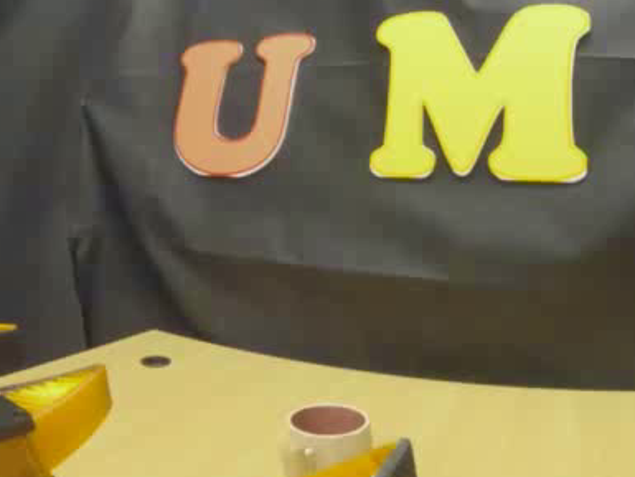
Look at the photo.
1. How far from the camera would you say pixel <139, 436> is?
About 0.611 metres.
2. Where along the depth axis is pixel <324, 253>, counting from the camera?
About 0.927 metres.
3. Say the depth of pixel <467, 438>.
About 0.588 metres.
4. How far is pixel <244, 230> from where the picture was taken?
About 1.014 metres.
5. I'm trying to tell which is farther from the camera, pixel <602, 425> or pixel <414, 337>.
Pixel <414, 337>.
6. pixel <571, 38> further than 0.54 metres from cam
Yes.
